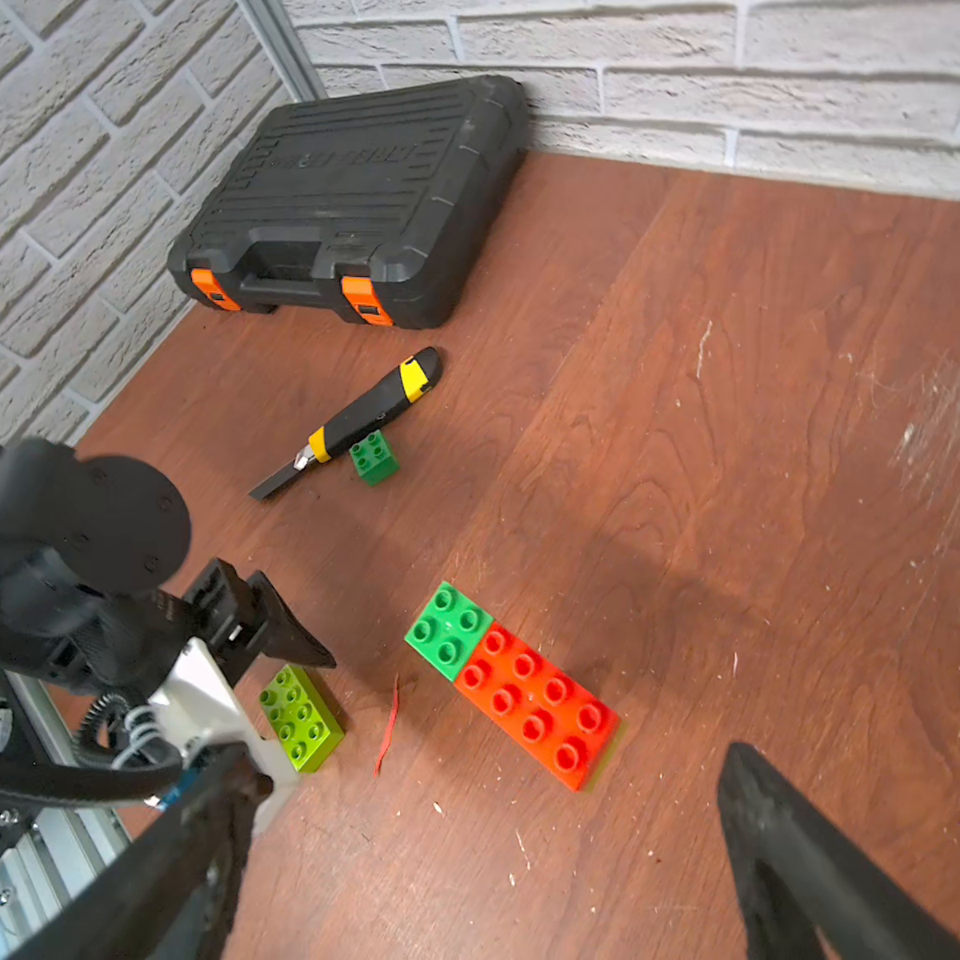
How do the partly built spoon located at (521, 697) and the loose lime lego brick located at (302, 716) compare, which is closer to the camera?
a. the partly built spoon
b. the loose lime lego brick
a

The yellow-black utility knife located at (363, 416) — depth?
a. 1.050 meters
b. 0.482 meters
b

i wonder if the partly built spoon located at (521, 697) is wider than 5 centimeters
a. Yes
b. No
b

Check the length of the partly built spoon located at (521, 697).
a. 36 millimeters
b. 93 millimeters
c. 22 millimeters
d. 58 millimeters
b

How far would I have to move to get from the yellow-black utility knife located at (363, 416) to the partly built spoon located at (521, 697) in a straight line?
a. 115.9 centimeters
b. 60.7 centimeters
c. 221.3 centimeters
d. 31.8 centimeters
d

